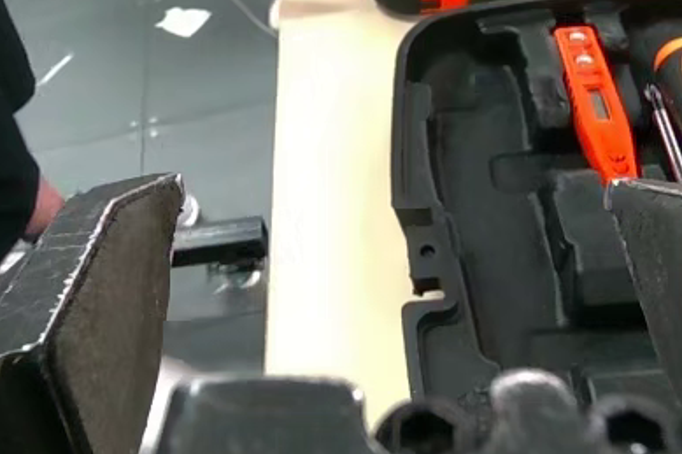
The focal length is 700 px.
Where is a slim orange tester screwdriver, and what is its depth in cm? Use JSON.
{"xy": [591, 99], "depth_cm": 26.1}
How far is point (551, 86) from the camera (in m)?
0.269
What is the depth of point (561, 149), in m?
0.266
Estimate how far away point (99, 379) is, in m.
0.067
